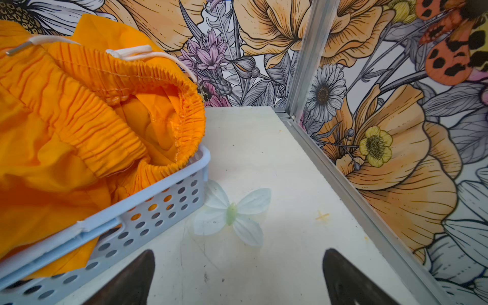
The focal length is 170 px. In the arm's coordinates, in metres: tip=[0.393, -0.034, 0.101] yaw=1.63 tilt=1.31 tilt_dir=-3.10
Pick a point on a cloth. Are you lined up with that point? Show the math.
Cloth: at (102, 120)
Spot straight below the gripper: (230, 303)
Error right in the image ≈ -0.118 m
Error up in the image ≈ 0.097 m
Image right, in the arm's axes = (cos(yaw), sin(yaw)) = (cos(1.63), sin(1.63)) = (-0.059, 0.998)
Image up, in the arm's axes = (-sin(yaw), cos(yaw)) = (-0.998, -0.059)
Move = error right × image right + error up × image up = -0.118 × (-0.059, 0.998) + 0.097 × (-0.998, -0.059) = (-0.090, -0.123) m
New position = tip + move = (0.393, -0.034) + (-0.090, -0.123) = (0.303, -0.157) m
Length of the move = √((-0.090)² + (-0.123)²) = 0.152 m
Lined up (within 0.02 m)? 0.152 ≥ 0.02, so no
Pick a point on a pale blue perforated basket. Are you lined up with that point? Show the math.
Pale blue perforated basket: at (165, 202)
Spot straight below the gripper: (230, 303)
Error right in the image ≈ -0.068 m
Error up in the image ≈ 0.065 m
Image right, in the arm's axes = (cos(yaw), sin(yaw)) = (cos(1.63), sin(1.63)) = (-0.059, 0.998)
Image up, in the arm's axes = (-sin(yaw), cos(yaw)) = (-0.998, -0.059)
Move = error right × image right + error up × image up = -0.068 × (-0.059, 0.998) + 0.065 × (-0.998, -0.059) = (-0.061, -0.072) m
New position = tip + move = (0.393, -0.034) + (-0.061, -0.072) = (0.332, -0.106) m
Length of the move = √((-0.061)² + (-0.072)²) = 0.094 m
Lined up (within 0.02 m)? 0.094 ≥ 0.02, so no
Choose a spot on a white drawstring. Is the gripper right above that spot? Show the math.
White drawstring: at (124, 54)
Spot straight below the gripper: (230, 303)
Error right in the image ≈ -0.131 m
Error up in the image ≈ 0.184 m
Image right, in the arm's axes = (cos(yaw), sin(yaw)) = (cos(1.63), sin(1.63)) = (-0.059, 0.998)
Image up, in the arm's axes = (-sin(yaw), cos(yaw)) = (-0.998, -0.059)
Move = error right × image right + error up × image up = -0.131 × (-0.059, 0.998) + 0.184 × (-0.998, -0.059) = (-0.176, -0.142) m
New position = tip + move = (0.393, -0.034) + (-0.176, -0.142) = (0.217, -0.176) m
Length of the move = √((-0.176)² + (-0.142)²) = 0.226 m
Lined up (within 0.02 m)? 0.226 ≥ 0.02, so no
